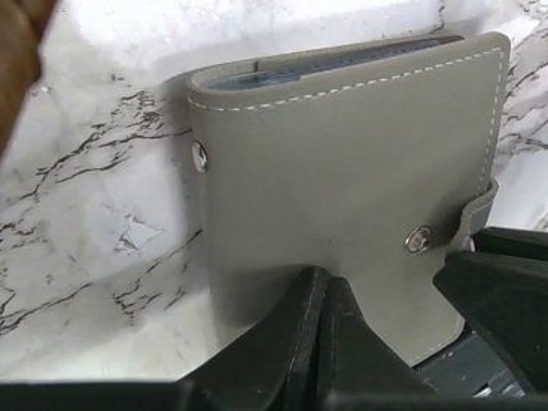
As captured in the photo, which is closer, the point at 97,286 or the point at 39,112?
the point at 39,112

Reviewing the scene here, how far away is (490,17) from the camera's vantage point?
0.492 feet

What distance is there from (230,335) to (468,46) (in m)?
0.091

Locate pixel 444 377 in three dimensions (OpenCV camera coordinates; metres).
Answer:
(0.072, 0.073, 0.238)

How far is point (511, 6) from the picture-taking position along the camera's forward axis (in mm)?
151

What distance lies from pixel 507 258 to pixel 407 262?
2.8 centimetres

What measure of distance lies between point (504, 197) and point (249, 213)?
104mm

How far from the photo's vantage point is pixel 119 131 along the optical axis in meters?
0.124

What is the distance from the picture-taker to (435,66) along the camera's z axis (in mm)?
126

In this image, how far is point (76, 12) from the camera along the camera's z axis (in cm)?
10.9

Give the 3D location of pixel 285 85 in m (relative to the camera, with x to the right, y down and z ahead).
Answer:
(0.002, -0.023, 0.115)

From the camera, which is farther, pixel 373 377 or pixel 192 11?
pixel 192 11

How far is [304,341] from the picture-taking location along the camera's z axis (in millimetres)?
97

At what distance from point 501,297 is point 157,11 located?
0.101 m

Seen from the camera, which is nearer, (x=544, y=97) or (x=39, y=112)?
(x=39, y=112)

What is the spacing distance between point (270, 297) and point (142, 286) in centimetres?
3.1

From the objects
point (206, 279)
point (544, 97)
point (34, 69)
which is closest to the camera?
point (34, 69)

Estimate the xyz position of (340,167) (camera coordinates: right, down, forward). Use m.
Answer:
(0.015, -0.008, 0.130)

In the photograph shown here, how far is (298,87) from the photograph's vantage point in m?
0.116

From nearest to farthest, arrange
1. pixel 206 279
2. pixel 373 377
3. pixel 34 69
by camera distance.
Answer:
pixel 373 377 → pixel 34 69 → pixel 206 279

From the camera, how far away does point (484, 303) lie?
0.143 metres

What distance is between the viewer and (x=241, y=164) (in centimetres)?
12.1

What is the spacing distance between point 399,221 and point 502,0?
6.5cm
